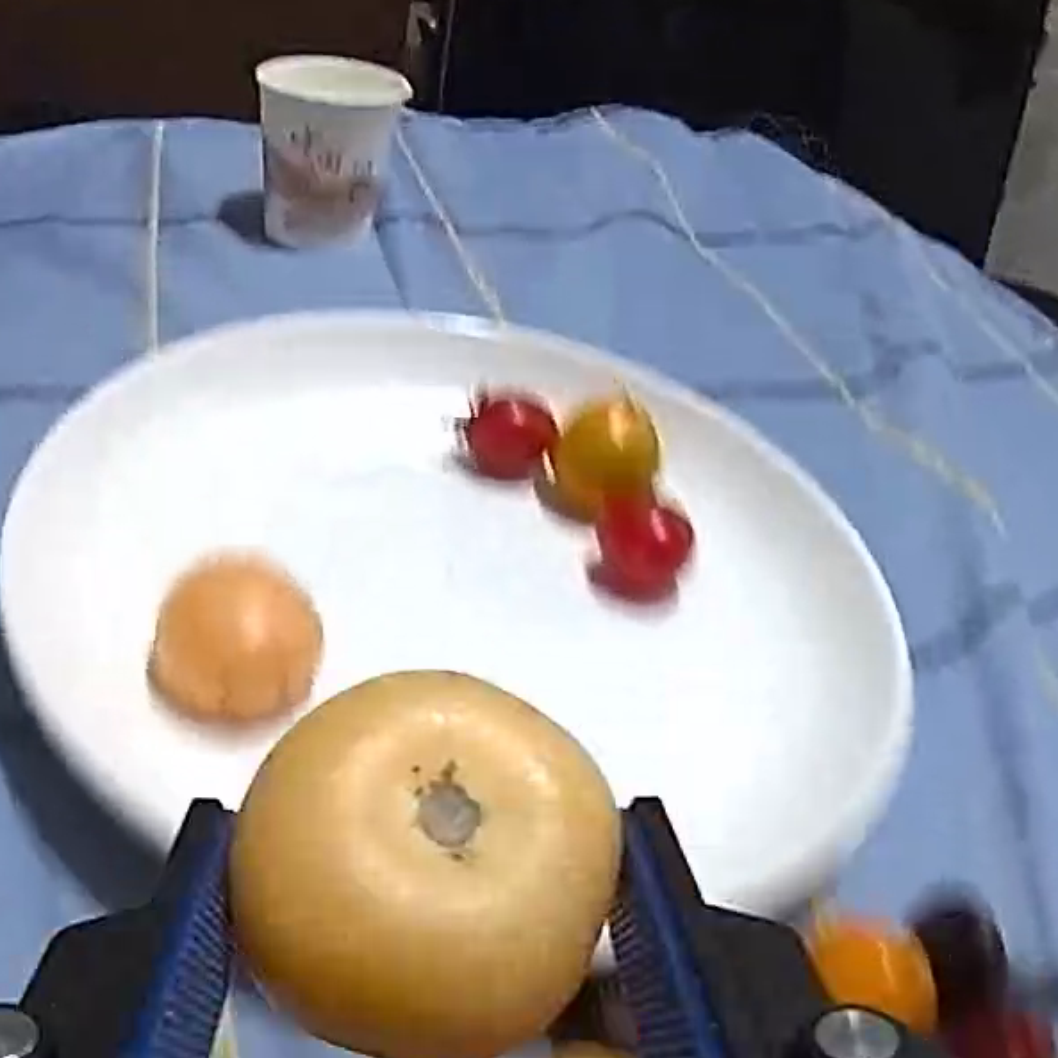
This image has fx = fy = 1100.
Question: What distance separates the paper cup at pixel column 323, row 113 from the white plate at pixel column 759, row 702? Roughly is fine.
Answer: 32 centimeters

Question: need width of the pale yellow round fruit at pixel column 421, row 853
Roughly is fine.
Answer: 4 centimeters

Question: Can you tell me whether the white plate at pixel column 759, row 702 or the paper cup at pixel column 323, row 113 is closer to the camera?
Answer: The white plate

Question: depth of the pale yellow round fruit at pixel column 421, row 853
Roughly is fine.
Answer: 10 centimeters

